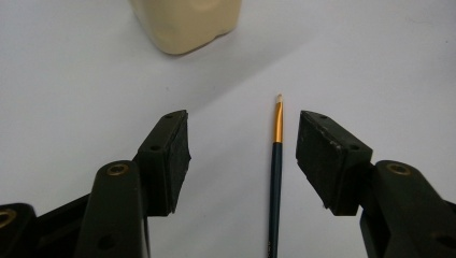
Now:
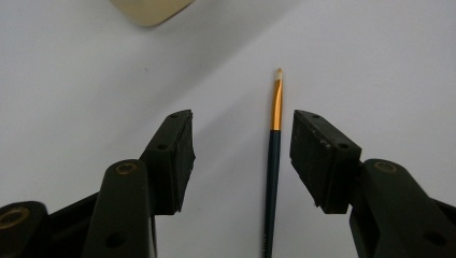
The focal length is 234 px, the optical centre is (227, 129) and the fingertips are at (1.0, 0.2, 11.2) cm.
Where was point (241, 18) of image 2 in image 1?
[250, 55]
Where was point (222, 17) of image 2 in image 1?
[235, 53]
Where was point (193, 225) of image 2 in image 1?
[195, 232]
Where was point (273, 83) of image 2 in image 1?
[275, 105]
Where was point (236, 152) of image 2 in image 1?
[240, 161]
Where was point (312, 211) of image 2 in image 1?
[316, 219]
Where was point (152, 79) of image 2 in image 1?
[170, 96]
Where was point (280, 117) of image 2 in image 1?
[281, 132]
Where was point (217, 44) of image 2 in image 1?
[229, 73]
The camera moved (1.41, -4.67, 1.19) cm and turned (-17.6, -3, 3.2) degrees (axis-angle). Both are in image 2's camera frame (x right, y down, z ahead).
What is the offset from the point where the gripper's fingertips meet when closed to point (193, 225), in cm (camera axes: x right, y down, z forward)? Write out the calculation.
Match in image 1: (195, 232)
Lens distortion: small
With the camera's turn undone = (195, 232) rotated by (17.6, 3, -3.2) degrees = (213, 155)
Parallax in y = 155 - 225 = -70 px
Pixels from centre = 155 - 129 = 26 px
Depth = (focal length * move down - pixels from centre * move ahead) / parallax = (234 * (-4.67) - 26 * 1.19) / (-70) = (-1092.78 - 30.94) / (-70) = -1123.72 / (-70) = 16.1 cm
Right of the camera = (x - centre x) * depth / focal length = (193 - 227) * 16.1 / 234 = -2.3 cm
Down from the camera = (y - centre y) * depth / focal length = (225 - 129) * 16.1 / 234 = 6.6 cm
From the fingertips = (right, down, depth) - fingertips = (-2.3, 6.6, 16.1) - (1.0, 0.2, 11.2) = (-3.3, 6.4, 4.9) cm
Would the fingertips close on that exact spot? no
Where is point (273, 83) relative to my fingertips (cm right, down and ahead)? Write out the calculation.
Match in image 1: (275, 105)
Lens distortion: small
With the camera's turn undone = (275, 105) rotated by (17.6, 3, -3.2) degrees = (289, 23)
Parallax in y = 23 - 83 = -60 px
Pixels from centre = 23 - 129 = -106 px
Depth = (focal length * move down - pixels from centre * move ahead) / parallax = (234 * (-4.67) - (-106) * 1.19) / (-60) = (-1092.78 - (-126.14)) / (-60) = -966.64 / (-60) = 16.1 cm
Right of the camera = (x - centre x) * depth / focal length = (273 - 227) * 16.1 / 234 = 3.2 cm
Down from the camera = (y - centre y) * depth / focal length = (83 - 129) * 16.1 / 234 = -3.2 cm
From the fingertips = (right, down, depth) - fingertips = (3.2, -3.2, 16.1) - (1.0, 0.2, 11.2) = (2.2, -3.4, 4.9) cm
Would the fingertips close on that exact spot? no
